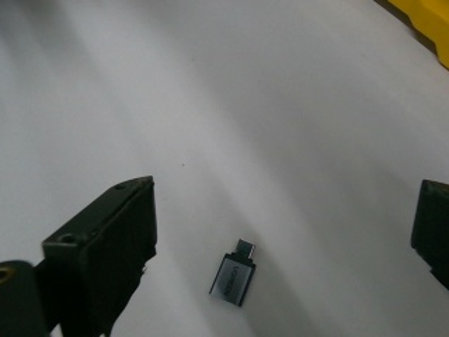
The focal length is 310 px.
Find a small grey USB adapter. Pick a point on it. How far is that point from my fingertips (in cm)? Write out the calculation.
Where the fingertips would meet: at (277, 186), depth ≈ 11.2 cm
Small grey USB adapter: at (237, 267), depth ≈ 13.0 cm
Forward = object depth − fingertip depth = 13.0 − 11.2 = 1.8 cm
Right of the fingertips ≈ -1.6 cm
Down from the fingertips ≈ 3.6 cm
Distance = √(forward² + right² + down²) = √(1.8² + (-1.6)² + 3.6²) = 4.3 cm
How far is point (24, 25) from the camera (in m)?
0.216
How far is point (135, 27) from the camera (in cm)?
20.8
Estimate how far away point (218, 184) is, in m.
0.155
